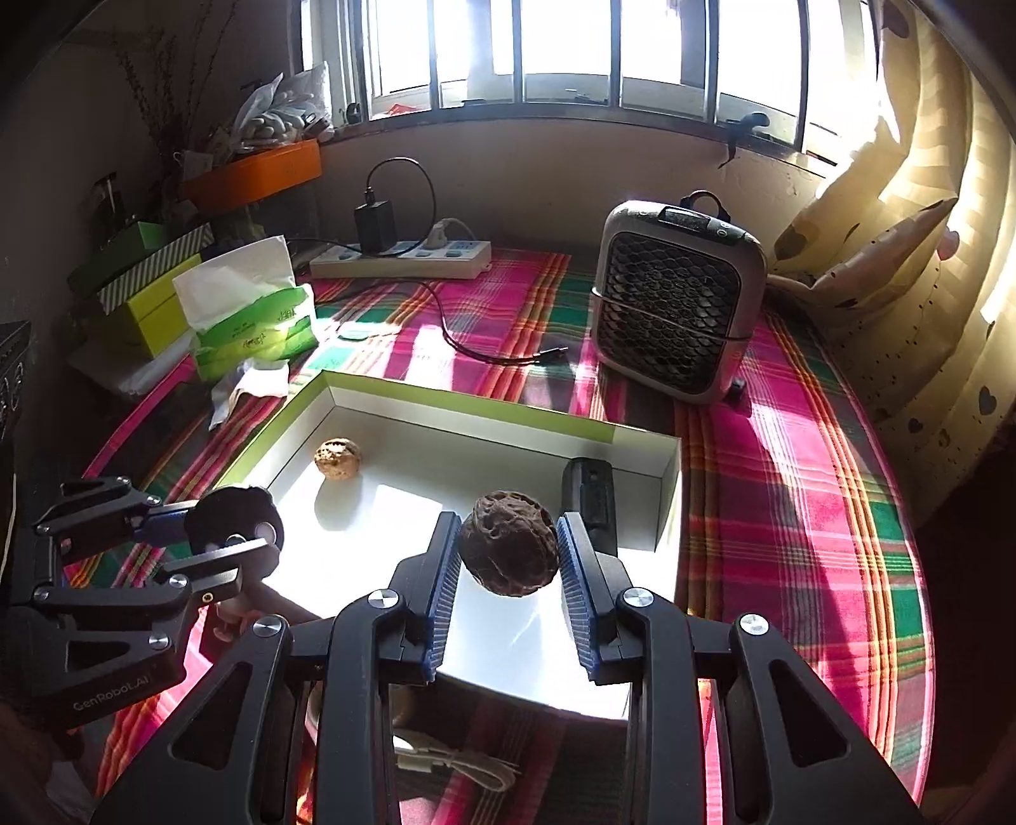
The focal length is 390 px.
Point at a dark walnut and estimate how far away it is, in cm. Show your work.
Position in the image: (506, 542)
Endpoints: (467, 516), (555, 573)
Size in the image = sqrt((555 - 467)**2 + (573 - 516)**2) = 105 px
Real size ~ 3.0 cm
Distance from the camera = focal length * real size / size in the image = 390 * 3.0 / 105 = 11.1 cm
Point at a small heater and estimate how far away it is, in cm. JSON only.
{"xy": [679, 287], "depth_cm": 21.8}
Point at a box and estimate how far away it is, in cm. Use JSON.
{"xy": [435, 450], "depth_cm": 24.2}
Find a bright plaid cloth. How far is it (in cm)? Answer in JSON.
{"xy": [799, 534], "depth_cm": 18.5}
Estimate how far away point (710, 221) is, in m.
0.192
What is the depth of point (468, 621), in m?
0.166
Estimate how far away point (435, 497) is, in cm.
21.7
